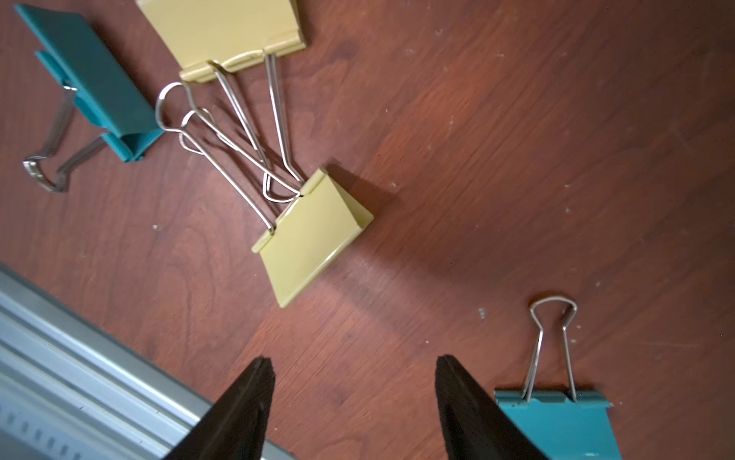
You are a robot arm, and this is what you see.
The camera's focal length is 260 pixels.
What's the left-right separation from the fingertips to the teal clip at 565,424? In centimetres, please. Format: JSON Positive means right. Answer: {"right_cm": 10.5}
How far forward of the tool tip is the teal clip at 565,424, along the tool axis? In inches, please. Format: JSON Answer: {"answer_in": 0.5}
